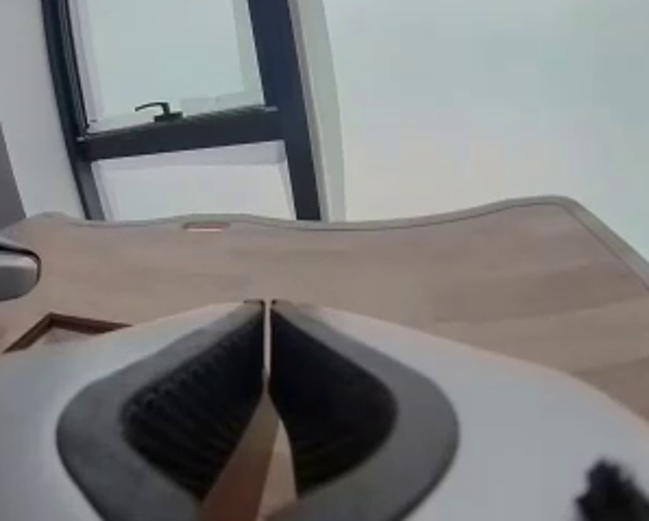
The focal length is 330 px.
the camera and point <521, 236> less than 0.92 metres apart? -> yes
the camera and point <399, 46> less than 0.3 metres apart? -> no
the camera and point <534, 112> less than 0.61 metres apart? -> no
